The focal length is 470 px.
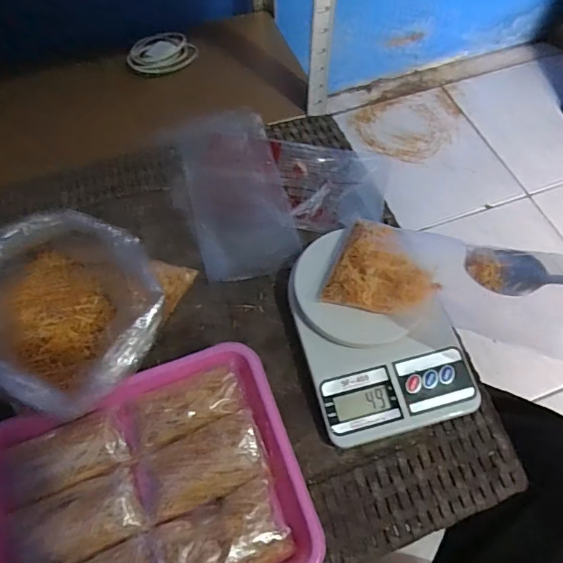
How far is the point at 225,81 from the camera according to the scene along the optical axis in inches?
34.32

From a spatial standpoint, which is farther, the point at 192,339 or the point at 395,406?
the point at 192,339

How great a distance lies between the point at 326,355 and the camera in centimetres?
38.8

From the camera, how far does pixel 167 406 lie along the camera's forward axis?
361 mm

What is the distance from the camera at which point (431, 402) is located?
1.242 feet

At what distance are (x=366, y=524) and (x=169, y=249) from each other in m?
0.300

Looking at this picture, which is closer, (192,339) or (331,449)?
(331,449)

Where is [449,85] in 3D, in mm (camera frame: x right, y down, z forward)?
(436, -510, 1213)

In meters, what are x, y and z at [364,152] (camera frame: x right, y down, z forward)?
(0.194, -0.303, 1.095)

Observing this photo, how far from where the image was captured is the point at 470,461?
370mm

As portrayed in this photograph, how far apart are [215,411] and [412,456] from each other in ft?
0.526

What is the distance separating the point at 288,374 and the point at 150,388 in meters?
0.115

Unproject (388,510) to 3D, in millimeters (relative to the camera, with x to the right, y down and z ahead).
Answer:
(81, 173, 354)

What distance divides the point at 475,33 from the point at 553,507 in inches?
46.58

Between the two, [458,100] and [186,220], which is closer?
[186,220]

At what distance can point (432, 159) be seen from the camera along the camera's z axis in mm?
1089

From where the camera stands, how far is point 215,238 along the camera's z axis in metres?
0.471

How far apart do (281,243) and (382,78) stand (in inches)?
36.45

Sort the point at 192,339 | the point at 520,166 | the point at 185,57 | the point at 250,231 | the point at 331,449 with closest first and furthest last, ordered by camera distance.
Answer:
1. the point at 331,449
2. the point at 192,339
3. the point at 250,231
4. the point at 185,57
5. the point at 520,166

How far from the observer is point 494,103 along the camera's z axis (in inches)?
46.64

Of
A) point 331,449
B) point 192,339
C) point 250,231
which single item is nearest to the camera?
point 331,449

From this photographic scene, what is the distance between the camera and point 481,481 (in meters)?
0.363

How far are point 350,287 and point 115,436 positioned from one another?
217mm
